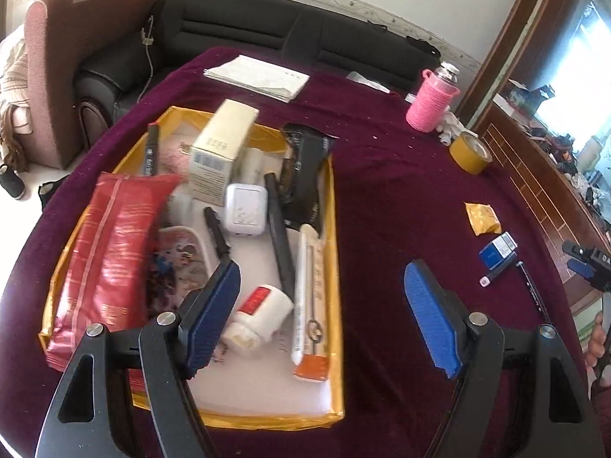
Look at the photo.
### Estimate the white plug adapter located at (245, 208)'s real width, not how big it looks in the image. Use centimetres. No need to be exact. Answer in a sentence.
Side to side, the width of the white plug adapter located at (245, 208) is about 4 centimetres.

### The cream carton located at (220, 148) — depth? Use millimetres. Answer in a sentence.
From the lens, the cream carton located at (220, 148) is about 228 millimetres away.

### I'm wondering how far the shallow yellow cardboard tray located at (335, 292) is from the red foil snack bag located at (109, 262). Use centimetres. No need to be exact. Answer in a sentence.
A string stretched from the red foil snack bag located at (109, 262) to the shallow yellow cardboard tray located at (335, 292) would measure 17 centimetres.

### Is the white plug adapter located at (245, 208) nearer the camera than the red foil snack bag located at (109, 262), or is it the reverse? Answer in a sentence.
Of the white plug adapter located at (245, 208) and the red foil snack bag located at (109, 262), the shallower in depth is the red foil snack bag.

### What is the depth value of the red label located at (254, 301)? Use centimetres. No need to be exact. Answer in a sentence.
In camera coordinates, the red label located at (254, 301) has a depth of 19 centimetres.

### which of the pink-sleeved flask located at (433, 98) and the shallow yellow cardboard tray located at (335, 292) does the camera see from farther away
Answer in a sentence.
Between the shallow yellow cardboard tray located at (335, 292) and the pink-sleeved flask located at (433, 98), the one that lies farther from the camera is the pink-sleeved flask.

